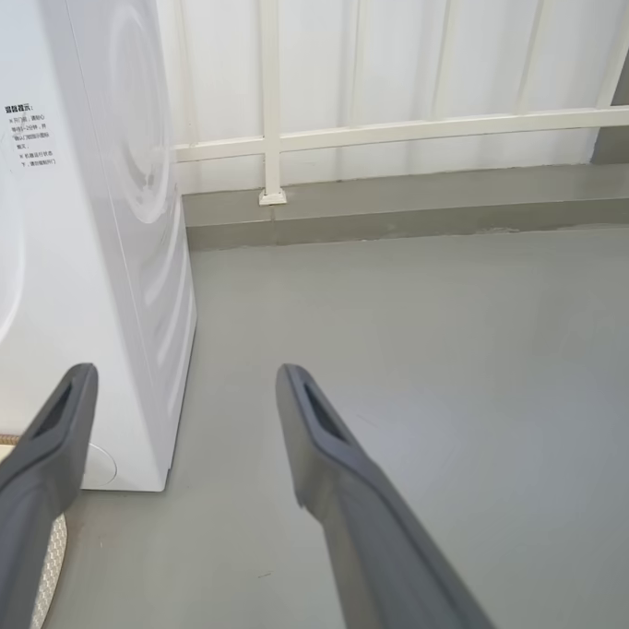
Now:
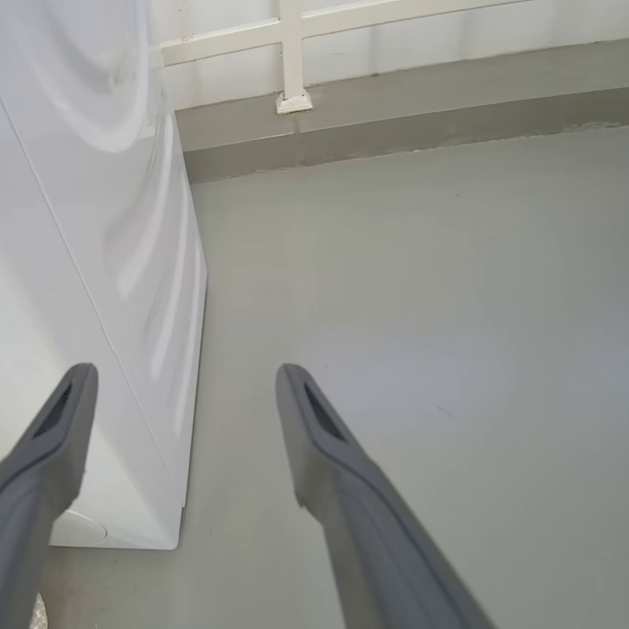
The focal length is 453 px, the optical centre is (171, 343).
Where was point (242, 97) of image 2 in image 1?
[233, 190]
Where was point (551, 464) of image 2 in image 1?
[427, 450]
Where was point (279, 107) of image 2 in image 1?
[261, 200]
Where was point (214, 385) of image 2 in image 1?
[197, 393]
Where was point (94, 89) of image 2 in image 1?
[141, 186]
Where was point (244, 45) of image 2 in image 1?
[237, 153]
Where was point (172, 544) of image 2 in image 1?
[161, 490]
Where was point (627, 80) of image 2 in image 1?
[522, 198]
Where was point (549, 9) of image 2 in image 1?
[469, 143]
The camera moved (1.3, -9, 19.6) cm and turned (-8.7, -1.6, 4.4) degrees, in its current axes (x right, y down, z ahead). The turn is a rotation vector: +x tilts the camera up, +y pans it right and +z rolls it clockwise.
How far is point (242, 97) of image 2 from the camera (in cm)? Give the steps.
In image 1: (233, 190)
Lens distortion: small
With the camera's turn undone = (233, 190) rotated by (8.7, 1.6, -4.4) degrees = (235, 103)
Disparity in x = 235 - 242 = -7 px, too small to triangulate
Depth: about 103.6 cm
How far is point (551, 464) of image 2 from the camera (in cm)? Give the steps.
In image 1: (427, 450)
Lens distortion: too large to triangulate
Depth: about 41.5 cm
